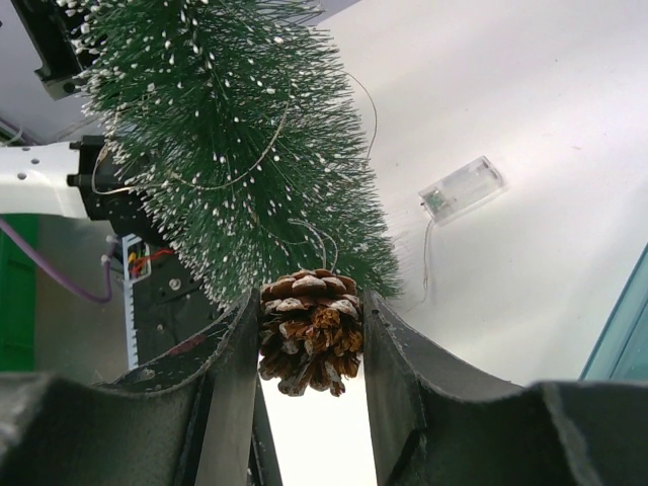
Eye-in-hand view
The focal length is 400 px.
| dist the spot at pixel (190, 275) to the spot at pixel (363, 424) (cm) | 25.8 |
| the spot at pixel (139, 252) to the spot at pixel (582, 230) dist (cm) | 51.1 |
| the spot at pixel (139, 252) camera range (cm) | 52.6 |
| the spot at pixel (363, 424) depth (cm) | 35.9 |
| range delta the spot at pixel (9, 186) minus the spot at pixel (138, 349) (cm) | -10.0 |
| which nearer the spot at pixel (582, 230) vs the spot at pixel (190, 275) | spot at pixel (582, 230) |
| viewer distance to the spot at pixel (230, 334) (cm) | 10.0 |
